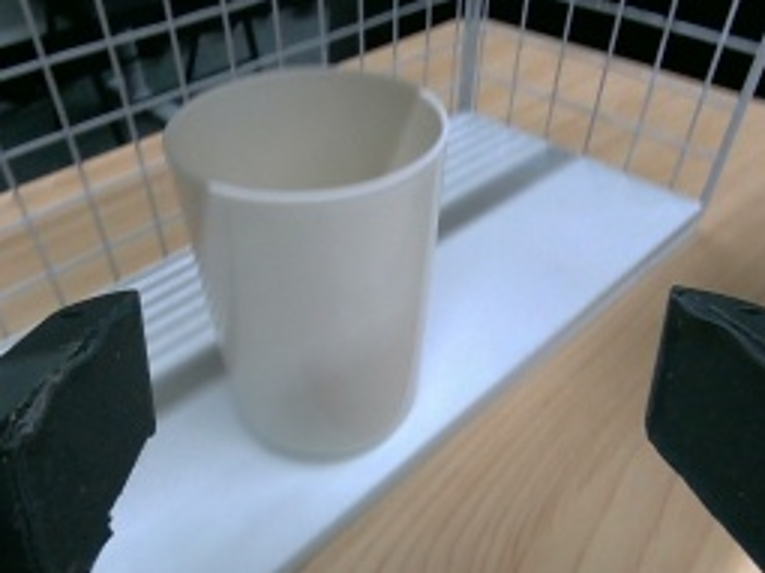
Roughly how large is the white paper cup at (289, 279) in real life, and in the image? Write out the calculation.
Physical size: about 11.7 cm
Edge pixels: (273, 446), (311, 70)
Size in the image = sqrt((311 - 273)^2 + (446 - 70)^2) = 378 px
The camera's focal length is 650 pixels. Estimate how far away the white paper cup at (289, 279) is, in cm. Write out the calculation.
Depth = focal length * physical size / size in the image = 650 * 11.7 / 378 = 20.1 cm
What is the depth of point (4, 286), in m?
0.31
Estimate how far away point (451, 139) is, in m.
0.38
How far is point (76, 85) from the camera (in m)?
1.97
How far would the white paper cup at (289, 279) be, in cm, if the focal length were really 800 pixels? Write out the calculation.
Depth = focal length * physical size / size in the image = 800 * 11.7 / 378 = 24.8 cm
